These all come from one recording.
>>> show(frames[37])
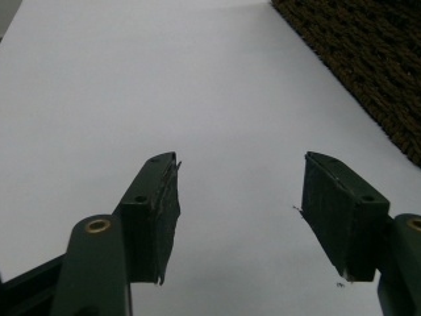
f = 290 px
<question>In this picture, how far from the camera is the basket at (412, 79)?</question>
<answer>173 mm</answer>
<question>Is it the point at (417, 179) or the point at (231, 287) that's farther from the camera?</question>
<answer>The point at (417, 179)</answer>
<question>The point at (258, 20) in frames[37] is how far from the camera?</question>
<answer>300 mm</answer>
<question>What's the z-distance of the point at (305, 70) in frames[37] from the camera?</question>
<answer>244 mm</answer>
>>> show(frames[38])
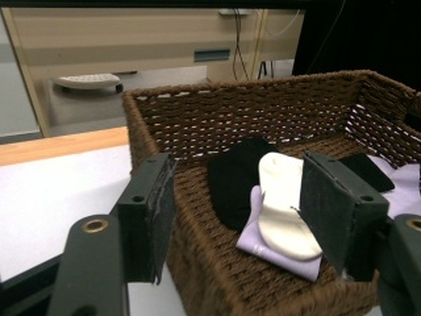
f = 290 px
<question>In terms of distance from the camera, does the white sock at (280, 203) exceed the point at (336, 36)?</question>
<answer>No</answer>
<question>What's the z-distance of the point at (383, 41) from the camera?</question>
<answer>1029 mm</answer>
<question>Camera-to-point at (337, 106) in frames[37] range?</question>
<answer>216 mm</answer>
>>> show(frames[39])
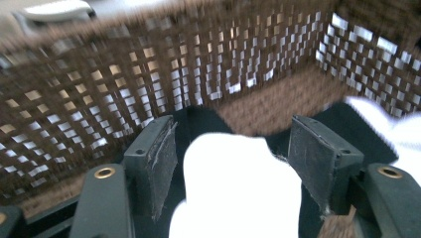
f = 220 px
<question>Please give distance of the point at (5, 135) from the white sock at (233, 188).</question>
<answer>157 mm</answer>
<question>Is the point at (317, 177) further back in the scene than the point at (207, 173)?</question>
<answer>No</answer>
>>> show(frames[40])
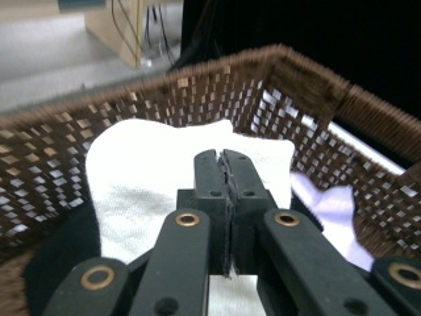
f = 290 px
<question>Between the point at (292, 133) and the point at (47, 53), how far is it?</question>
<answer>1602 mm</answer>
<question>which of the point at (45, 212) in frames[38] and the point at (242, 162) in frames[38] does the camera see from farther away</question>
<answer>The point at (242, 162) in frames[38]</answer>
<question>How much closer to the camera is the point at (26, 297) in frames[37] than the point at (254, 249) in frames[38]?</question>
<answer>226 mm</answer>
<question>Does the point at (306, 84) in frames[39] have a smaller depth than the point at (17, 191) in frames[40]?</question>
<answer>No</answer>
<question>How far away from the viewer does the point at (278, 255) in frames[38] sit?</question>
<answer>284 mm</answer>
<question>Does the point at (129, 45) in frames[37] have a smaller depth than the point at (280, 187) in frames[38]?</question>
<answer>Yes</answer>
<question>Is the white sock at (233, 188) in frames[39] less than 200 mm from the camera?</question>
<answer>Yes</answer>
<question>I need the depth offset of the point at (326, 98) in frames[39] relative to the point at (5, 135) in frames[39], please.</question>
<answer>106 mm</answer>
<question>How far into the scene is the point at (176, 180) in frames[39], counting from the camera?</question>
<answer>168 mm</answer>
